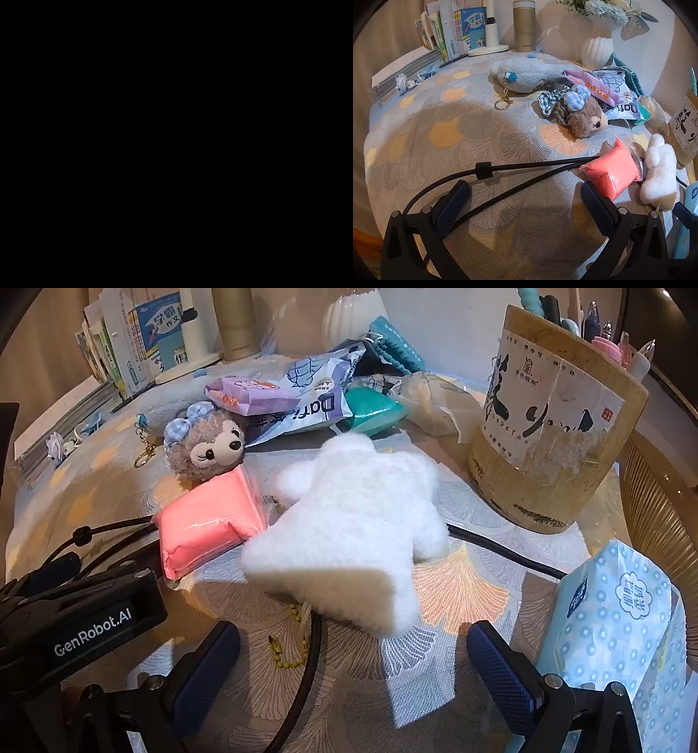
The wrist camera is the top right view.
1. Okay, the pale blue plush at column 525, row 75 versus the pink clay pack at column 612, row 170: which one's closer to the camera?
The pink clay pack.
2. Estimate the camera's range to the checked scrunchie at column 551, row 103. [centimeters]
Around 14.9cm.
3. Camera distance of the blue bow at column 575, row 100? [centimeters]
Around 11.4cm.
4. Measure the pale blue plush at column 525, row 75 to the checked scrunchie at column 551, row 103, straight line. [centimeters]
Around 4.7cm.
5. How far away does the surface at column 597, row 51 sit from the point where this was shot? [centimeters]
Around 22.1cm.
